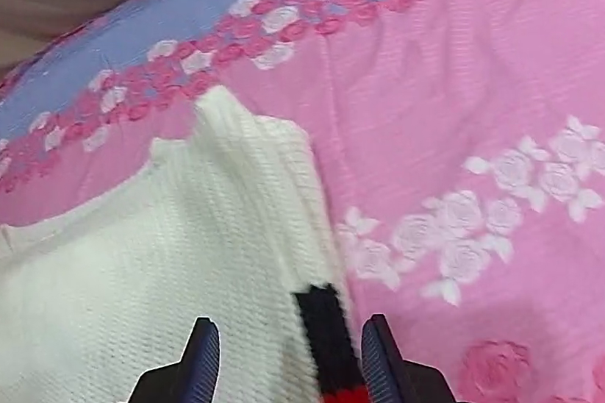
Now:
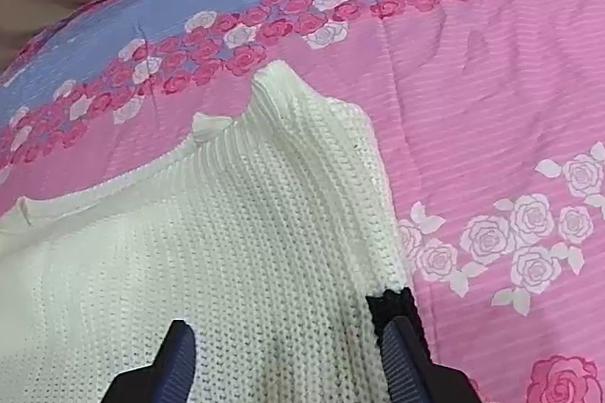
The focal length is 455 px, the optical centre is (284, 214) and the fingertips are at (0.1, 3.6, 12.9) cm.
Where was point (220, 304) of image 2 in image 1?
[173, 309]
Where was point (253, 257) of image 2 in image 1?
[199, 265]
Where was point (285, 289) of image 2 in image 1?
[226, 291]
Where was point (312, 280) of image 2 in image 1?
[248, 282]
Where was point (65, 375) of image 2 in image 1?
[44, 387]
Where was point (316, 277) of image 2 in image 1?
[252, 279]
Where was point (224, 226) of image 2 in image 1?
[175, 239]
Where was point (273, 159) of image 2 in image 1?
[215, 176]
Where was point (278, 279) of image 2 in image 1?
[220, 283]
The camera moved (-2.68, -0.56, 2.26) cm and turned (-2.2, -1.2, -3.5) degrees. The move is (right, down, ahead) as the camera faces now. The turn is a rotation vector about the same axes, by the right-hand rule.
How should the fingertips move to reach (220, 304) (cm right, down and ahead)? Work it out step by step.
Same point in image 1: (173, 309)
Lens distortion: too large to triangulate
Estimated depth ≈ 22.0 cm
Right of the camera = (x − centre x) × depth ÷ focal length = (220 − 284) × 22.0 ÷ 455 = -3.1 cm
Down from the camera = (y − centre y) × depth ÷ focal length = (304 − 214) × 22.0 ÷ 455 = 4.4 cm
From the fingertips = (right, down, depth) − fingertips = (-3.1, 4.4, 22.0) − (0.1, 3.6, 12.9) = (-3.2, 0.8, 9.1) cm
Between the fingers? no
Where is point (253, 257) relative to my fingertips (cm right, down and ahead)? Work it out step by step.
Same point in image 1: (199, 265)
Lens distortion: small
Without the rotation = (199, 265) rotated by (2.2, 1.2, 3.5) degrees = (207, 242)
Parallax in x = 207 − 253 = -46 px
Pixels from centre = 207 − 284 = -77 px
Depth = (focal length × move right − pixels from centre × move ahead) ÷ parallax = (455 × (-2.68) − (-77) × 2.26) ÷ (-46) = (-1219.4 − (-174.02)) ÷ (-46) = -1045.38 ÷ (-46) = 22.7 cm
Right of the camera = (x − centre x) × depth ÷ focal length = (253 − 284) × 22.7 ÷ 455 = -1.5 cm
Down from the camera = (y − centre y) × depth ÷ focal length = (257 − 214) × 22.7 ÷ 455 = 2.1 cm
From the fingertips = (right, down, depth) − fingertips = (-1.5, 2.1, 22.7) − (0.1, 3.6, 12.9) = (-1.6, -1.5, 9.8) cm
Between the fingers? no
